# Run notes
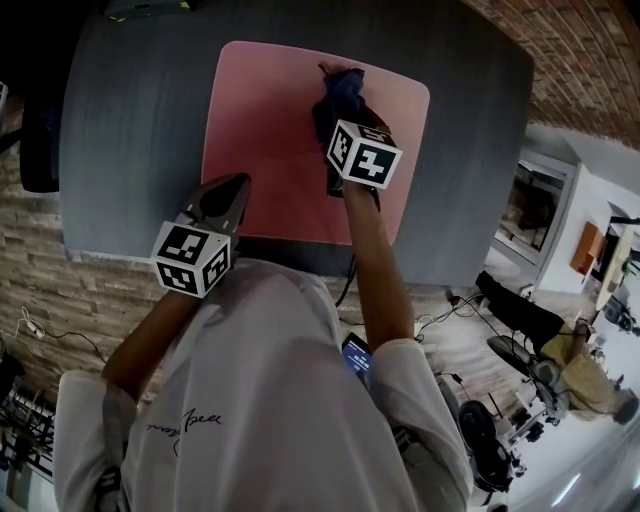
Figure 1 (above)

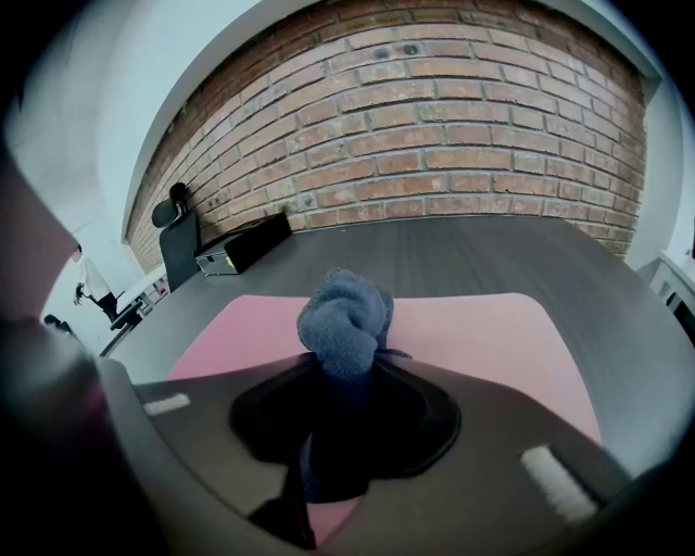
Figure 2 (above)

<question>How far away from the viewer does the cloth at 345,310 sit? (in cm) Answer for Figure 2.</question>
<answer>approx. 10.5 cm</answer>
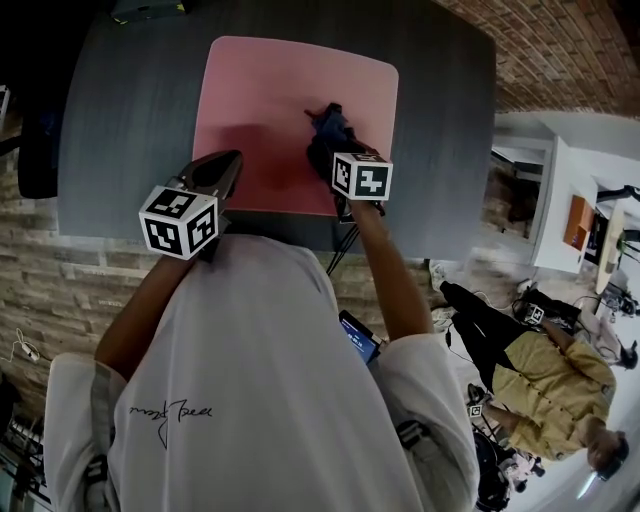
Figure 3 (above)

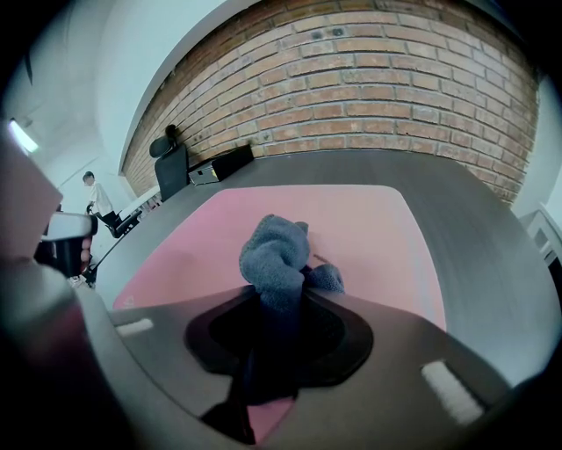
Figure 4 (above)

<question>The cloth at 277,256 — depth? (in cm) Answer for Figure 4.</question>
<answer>approx. 10.4 cm</answer>
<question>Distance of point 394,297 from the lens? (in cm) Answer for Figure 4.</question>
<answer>approx. 8.6 cm</answer>
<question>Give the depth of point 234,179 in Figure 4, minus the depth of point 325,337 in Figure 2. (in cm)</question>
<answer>35.0 cm</answer>
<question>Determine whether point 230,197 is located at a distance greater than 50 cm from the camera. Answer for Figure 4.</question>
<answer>no</answer>
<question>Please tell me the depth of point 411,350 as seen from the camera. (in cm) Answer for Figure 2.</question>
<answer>approx. 13.1 cm</answer>
